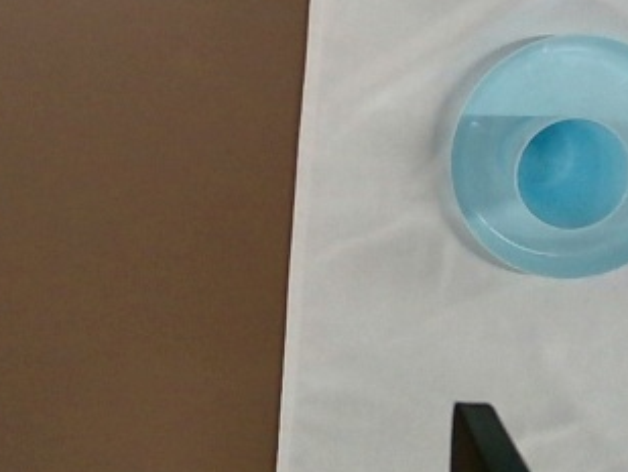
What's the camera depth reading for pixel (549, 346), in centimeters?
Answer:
about 64.8 cm
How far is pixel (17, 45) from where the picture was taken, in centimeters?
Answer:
about 57.3 cm
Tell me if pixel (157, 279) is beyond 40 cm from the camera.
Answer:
yes
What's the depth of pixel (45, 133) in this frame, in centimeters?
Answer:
about 59.0 cm
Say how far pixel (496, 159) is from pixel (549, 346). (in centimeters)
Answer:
about 16.0 cm
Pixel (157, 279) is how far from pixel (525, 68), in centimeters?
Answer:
about 32.5 cm
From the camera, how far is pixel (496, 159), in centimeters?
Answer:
about 60.0 cm
